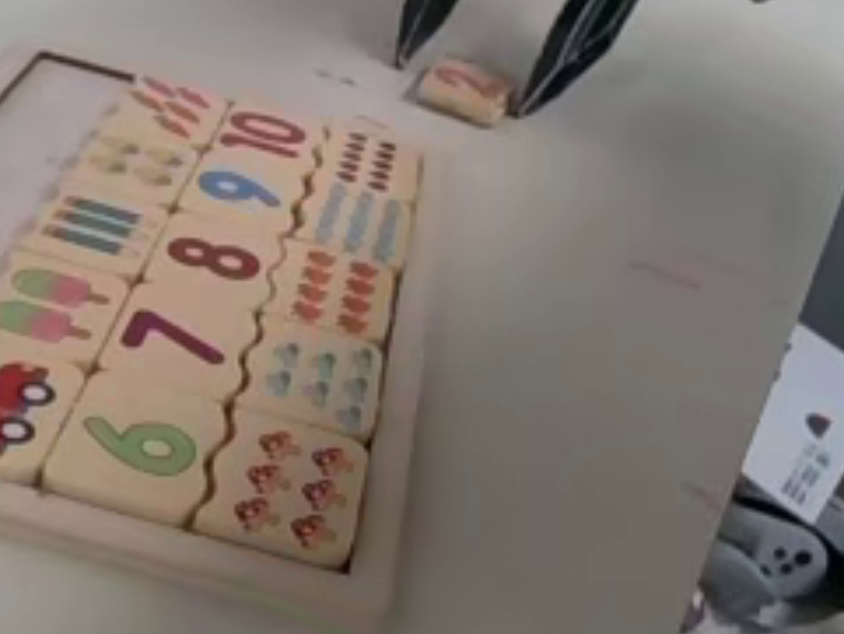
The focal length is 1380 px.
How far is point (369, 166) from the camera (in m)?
0.376
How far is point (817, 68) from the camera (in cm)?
55.7
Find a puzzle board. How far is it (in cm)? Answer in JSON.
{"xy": [127, 295], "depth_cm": 29.6}
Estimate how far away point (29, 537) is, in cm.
23.0
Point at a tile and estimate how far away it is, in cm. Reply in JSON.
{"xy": [138, 446], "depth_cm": 25.2}
